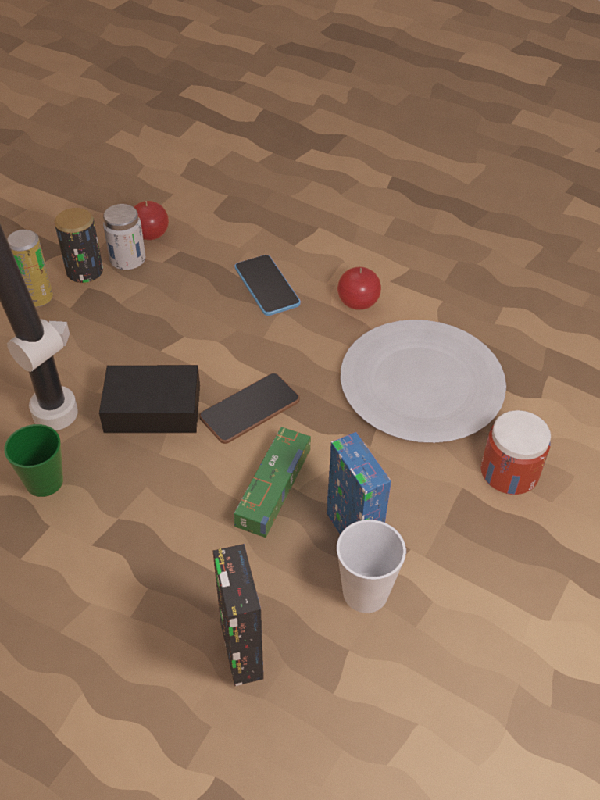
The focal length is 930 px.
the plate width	26 centimetres
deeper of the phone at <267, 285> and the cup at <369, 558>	The phone
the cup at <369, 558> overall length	12 centimetres
